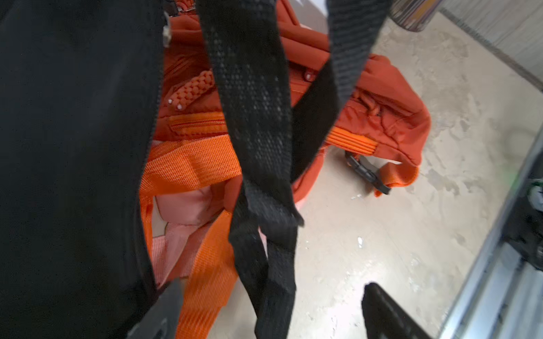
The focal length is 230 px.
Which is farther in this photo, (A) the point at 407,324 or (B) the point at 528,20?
(B) the point at 528,20

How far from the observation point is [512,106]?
417mm

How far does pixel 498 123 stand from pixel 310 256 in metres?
0.412

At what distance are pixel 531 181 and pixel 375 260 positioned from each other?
291 millimetres

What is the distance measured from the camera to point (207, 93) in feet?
0.686

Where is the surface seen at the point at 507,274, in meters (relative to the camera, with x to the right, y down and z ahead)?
(0.288, 0.120, 0.282)

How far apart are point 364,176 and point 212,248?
196mm

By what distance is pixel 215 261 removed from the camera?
186 mm

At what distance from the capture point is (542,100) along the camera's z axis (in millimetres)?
439

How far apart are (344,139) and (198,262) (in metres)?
0.168

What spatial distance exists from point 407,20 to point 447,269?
42.8cm

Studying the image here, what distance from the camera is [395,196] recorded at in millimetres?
296

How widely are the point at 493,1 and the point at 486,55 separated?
0.111m

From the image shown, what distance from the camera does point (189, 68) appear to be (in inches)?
8.57

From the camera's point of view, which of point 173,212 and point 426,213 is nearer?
point 173,212

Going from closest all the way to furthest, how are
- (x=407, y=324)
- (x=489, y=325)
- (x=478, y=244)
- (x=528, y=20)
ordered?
1. (x=407, y=324)
2. (x=489, y=325)
3. (x=478, y=244)
4. (x=528, y=20)

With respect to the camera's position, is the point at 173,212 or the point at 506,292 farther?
the point at 506,292

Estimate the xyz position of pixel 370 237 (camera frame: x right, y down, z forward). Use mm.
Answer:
(115, 74, 267)

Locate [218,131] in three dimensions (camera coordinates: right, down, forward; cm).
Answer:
(-4.8, -3.2, 20.9)

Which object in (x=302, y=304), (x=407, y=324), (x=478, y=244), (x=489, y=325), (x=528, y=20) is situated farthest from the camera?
(x=528, y=20)

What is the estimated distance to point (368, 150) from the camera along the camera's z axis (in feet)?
0.792

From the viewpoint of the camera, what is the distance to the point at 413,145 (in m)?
0.239

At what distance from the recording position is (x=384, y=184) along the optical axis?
26.9 cm
